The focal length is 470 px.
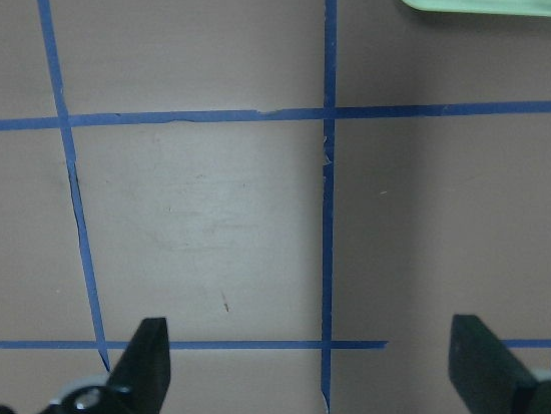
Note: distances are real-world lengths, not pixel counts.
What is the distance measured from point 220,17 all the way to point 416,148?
203mm

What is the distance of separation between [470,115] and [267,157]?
0.18 meters

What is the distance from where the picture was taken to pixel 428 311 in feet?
1.54

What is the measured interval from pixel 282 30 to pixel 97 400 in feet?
1.16

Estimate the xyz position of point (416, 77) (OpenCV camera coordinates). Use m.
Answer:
(0.120, -0.110, 0.401)

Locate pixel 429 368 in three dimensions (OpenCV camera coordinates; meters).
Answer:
(0.162, 0.170, 0.491)

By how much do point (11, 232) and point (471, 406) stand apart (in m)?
0.46

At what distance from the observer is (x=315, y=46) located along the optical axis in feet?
1.30

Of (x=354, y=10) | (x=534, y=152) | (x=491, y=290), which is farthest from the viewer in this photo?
(x=491, y=290)

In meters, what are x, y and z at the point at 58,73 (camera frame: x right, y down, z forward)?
(-0.190, -0.117, 0.411)

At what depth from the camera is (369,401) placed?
0.51 meters

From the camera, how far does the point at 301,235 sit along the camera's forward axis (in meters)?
0.45

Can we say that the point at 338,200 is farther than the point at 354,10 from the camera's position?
Yes

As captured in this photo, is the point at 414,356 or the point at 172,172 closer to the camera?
the point at 172,172

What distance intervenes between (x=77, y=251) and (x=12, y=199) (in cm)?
7.7

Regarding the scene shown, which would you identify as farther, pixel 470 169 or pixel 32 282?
pixel 32 282

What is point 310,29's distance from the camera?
392 mm

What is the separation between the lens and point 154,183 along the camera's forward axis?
1.439ft

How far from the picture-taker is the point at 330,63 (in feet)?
1.31

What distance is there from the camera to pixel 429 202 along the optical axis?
435 mm

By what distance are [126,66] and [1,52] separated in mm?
110

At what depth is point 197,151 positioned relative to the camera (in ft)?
1.40

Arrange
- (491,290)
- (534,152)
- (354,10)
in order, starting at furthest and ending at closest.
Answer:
(491,290), (534,152), (354,10)
